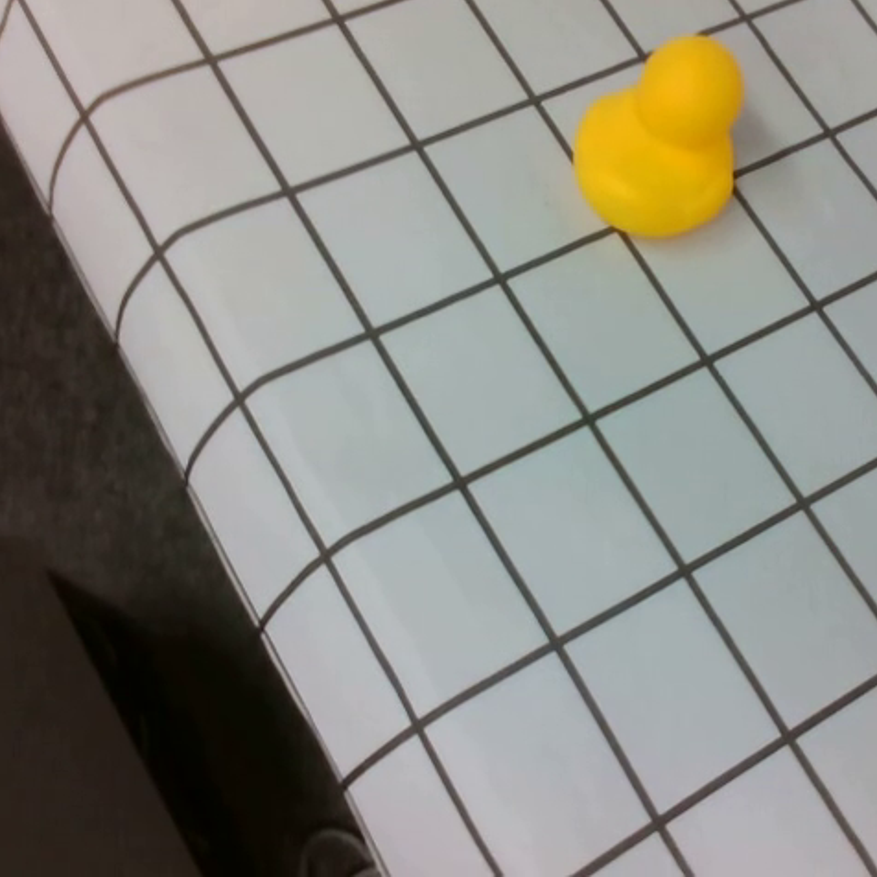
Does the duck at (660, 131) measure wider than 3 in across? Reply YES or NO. NO
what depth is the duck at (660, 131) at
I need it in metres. About 0.30 m.
